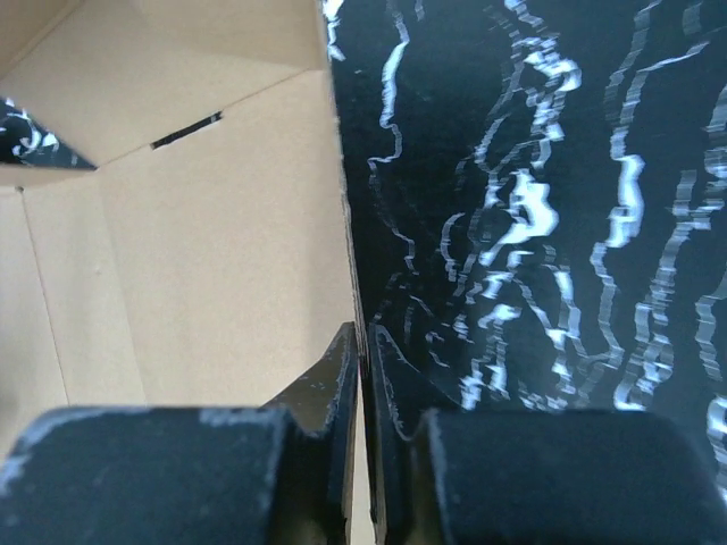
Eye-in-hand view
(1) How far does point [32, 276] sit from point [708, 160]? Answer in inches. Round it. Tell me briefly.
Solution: Somewhere around 16 in.
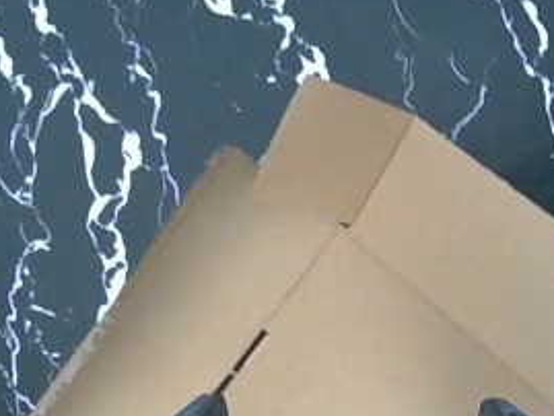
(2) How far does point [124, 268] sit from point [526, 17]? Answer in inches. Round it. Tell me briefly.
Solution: Somewhere around 9 in.
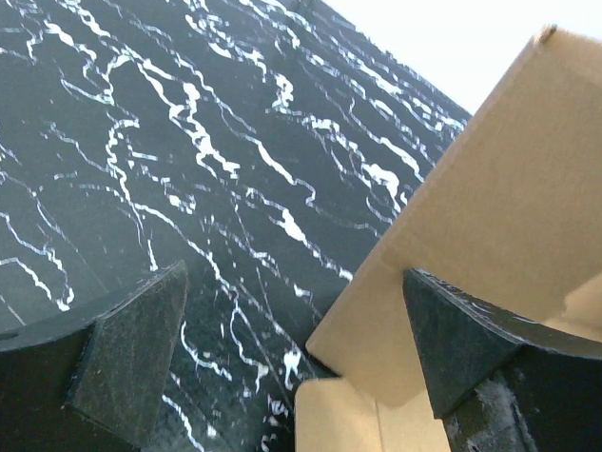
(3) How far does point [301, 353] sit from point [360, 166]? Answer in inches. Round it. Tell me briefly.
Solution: Somewhere around 8 in.
